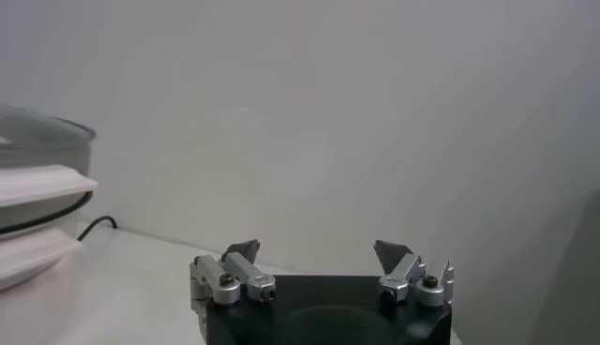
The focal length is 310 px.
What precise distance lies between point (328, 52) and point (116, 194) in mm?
485

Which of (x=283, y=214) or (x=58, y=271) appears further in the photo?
(x=283, y=214)

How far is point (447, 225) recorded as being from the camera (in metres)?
0.553

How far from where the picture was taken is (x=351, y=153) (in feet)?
1.792

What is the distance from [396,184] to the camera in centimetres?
54.8

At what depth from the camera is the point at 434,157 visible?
53.5 cm

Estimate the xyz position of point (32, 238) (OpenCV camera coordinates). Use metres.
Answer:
(-0.230, 0.055, 0.258)

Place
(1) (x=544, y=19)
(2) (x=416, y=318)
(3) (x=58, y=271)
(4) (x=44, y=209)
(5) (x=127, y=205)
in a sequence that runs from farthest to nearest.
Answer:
(5) (x=127, y=205) > (1) (x=544, y=19) > (3) (x=58, y=271) > (4) (x=44, y=209) > (2) (x=416, y=318)

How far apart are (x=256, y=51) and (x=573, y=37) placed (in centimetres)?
51.6

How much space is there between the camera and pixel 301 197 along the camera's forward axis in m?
0.566

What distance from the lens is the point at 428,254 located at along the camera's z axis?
0.567 metres

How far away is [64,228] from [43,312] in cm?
10.0

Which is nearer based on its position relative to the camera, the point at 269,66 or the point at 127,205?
the point at 269,66

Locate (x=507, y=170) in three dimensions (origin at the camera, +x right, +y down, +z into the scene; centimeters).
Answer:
(35.3, -0.6, 52.7)

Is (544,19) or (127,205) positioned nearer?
(544,19)

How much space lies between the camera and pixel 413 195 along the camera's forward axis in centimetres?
54.9

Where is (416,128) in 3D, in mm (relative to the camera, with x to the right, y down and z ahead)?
(196, -78, 530)

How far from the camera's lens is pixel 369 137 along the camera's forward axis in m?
0.539

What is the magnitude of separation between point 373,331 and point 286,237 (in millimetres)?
464

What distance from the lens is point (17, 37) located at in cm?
58.3

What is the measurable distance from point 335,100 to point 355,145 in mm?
86

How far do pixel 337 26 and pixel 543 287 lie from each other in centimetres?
59.5

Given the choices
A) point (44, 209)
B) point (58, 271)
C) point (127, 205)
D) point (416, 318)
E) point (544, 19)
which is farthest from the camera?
point (127, 205)
